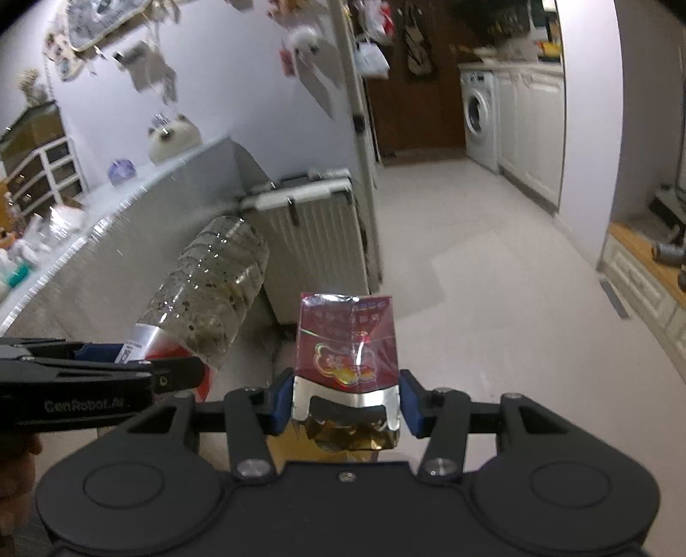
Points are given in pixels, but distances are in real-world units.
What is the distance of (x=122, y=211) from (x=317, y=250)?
0.621m

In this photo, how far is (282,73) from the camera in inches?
32.05

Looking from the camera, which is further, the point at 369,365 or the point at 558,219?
the point at 558,219

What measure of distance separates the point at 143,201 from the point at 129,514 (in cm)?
60.4

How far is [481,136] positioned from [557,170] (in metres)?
1.064

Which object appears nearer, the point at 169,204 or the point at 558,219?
the point at 169,204

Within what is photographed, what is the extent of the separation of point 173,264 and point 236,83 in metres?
0.685

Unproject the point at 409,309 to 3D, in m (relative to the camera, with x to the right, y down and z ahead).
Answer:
(0.232, 0.047, 1.228)

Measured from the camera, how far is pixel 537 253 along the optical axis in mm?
1365

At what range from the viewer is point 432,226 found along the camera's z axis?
1.706 metres

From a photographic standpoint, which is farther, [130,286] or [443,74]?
[443,74]

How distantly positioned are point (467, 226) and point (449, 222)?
11.3 centimetres

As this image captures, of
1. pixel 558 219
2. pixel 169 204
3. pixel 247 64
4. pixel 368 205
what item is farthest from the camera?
pixel 558 219

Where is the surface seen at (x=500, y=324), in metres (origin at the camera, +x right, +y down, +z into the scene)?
(0.555, 0.097, 1.080)

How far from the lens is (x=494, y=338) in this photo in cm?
103.8

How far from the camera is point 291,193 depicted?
0.901 m

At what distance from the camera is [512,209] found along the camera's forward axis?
1.736 meters

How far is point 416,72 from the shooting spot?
7.803 ft

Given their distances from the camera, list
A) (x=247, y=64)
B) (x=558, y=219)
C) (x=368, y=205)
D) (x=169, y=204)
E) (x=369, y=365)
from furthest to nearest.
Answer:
(x=558, y=219), (x=368, y=205), (x=247, y=64), (x=169, y=204), (x=369, y=365)

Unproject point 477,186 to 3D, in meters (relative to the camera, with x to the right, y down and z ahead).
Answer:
(0.918, -0.800, 2.068)

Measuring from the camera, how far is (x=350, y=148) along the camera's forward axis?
98.8 cm

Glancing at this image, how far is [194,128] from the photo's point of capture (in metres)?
0.784

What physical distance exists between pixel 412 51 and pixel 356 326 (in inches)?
123.95
